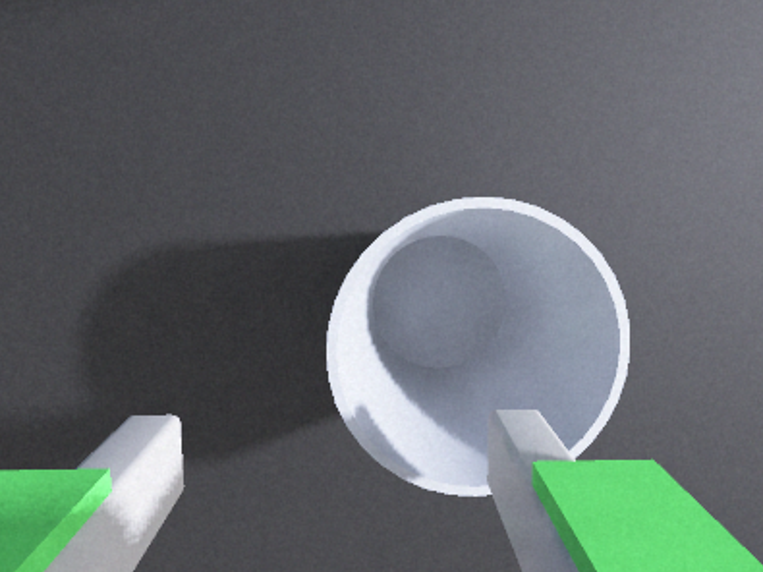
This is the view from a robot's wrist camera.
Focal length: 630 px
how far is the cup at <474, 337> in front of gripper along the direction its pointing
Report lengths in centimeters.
10.4
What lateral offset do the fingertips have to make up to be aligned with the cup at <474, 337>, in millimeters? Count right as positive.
+53
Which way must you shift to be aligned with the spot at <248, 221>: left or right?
left
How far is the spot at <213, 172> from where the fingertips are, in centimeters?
14.0
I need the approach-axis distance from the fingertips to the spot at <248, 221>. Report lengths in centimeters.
10.5
